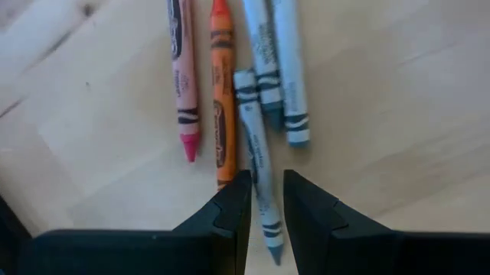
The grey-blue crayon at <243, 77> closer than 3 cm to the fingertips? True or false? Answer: false
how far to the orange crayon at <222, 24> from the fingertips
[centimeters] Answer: 6.7 cm
